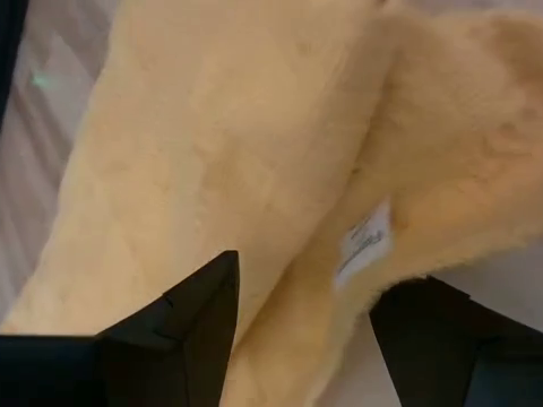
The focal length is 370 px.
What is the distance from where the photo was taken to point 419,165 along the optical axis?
0.118m

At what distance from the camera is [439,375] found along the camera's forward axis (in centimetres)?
6.8

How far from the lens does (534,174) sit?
9.9 centimetres

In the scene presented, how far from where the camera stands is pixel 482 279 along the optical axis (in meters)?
0.111

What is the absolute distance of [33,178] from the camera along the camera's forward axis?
37.5cm

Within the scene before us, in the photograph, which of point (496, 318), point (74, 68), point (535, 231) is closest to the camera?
point (496, 318)

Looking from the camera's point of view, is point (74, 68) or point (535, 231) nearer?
point (535, 231)

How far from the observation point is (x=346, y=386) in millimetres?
136

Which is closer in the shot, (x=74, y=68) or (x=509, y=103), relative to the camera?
(x=509, y=103)

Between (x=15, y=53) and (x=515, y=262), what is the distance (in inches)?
19.74

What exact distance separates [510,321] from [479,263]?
50 mm

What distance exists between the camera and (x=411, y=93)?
118 millimetres

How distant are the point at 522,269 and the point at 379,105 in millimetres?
65

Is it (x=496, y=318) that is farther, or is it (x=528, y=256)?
(x=528, y=256)

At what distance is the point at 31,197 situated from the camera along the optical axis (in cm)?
38.0

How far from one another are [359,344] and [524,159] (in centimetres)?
8.0

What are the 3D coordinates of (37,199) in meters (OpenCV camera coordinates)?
(-0.242, -0.004, 0.368)

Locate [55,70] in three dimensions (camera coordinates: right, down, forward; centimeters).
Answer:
(-20.7, -12.8, 34.3)

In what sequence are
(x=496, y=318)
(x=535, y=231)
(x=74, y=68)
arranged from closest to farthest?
1. (x=496, y=318)
2. (x=535, y=231)
3. (x=74, y=68)

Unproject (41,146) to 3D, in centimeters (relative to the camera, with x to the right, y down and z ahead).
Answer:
(-23.4, -5.8, 36.1)

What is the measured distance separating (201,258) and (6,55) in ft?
1.300

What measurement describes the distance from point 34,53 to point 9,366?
17.52 inches

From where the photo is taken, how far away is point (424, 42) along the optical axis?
0.115m
